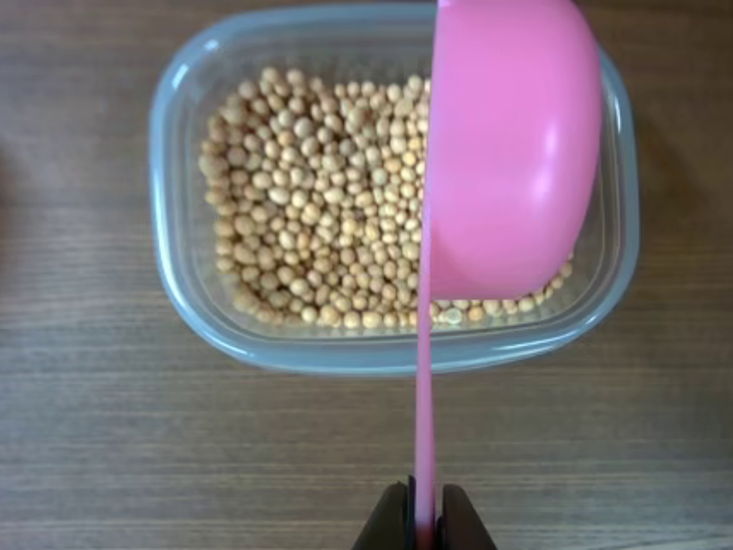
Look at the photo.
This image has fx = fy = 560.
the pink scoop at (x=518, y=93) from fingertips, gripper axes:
right by 1.7 centimetres, up by 6.5 centimetres, forward by 3.7 centimetres
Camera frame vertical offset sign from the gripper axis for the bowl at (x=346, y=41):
up
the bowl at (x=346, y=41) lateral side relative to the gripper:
left
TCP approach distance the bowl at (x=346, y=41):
13.3 centimetres
